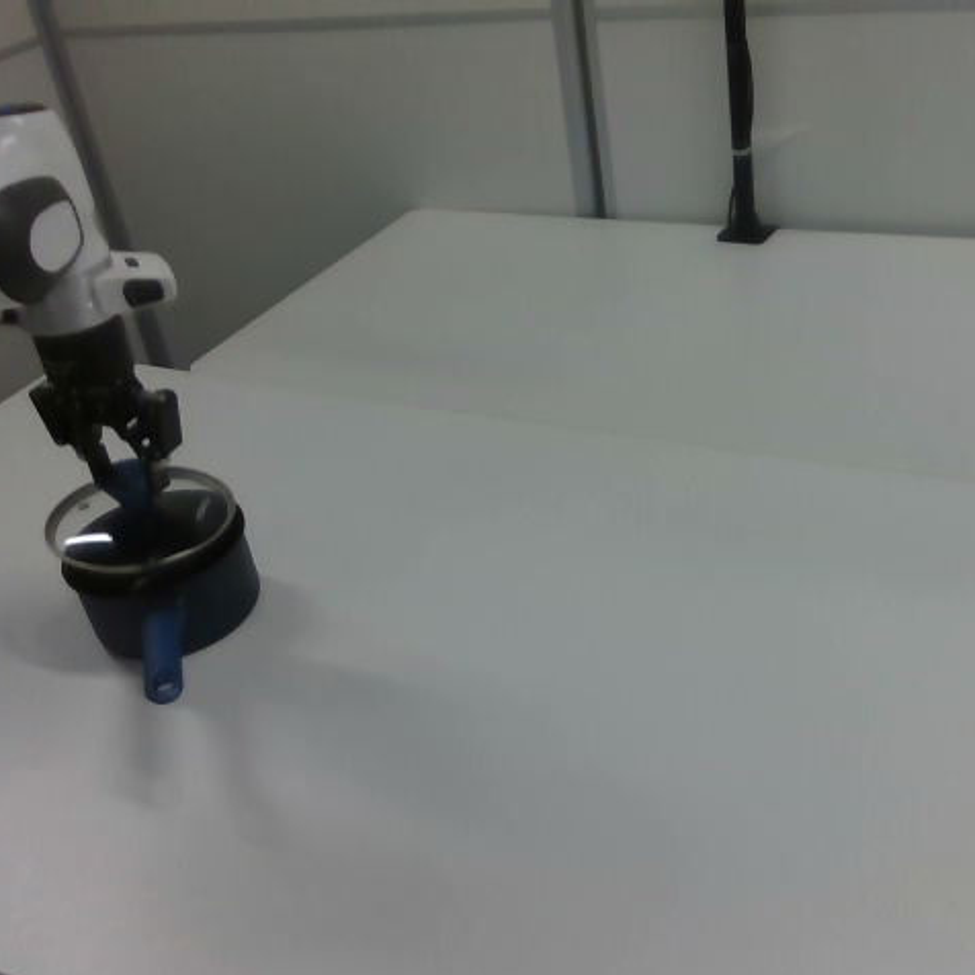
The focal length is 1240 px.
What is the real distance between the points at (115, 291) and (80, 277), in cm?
3.2
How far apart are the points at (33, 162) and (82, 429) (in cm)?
26.3
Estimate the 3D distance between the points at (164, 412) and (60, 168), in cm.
22.4
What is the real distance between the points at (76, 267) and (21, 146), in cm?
10.6
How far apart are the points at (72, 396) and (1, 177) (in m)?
0.244
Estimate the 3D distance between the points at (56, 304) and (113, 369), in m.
0.079
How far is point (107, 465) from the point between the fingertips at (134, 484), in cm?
3.3
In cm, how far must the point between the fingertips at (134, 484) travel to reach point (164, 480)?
4.2
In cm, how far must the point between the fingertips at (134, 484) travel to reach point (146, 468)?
4.5
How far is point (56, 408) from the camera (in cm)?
113.6
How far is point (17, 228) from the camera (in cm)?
90.3
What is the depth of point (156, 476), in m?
1.141
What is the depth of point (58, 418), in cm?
113.7
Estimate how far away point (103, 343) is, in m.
1.056
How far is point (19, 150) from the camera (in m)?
0.939
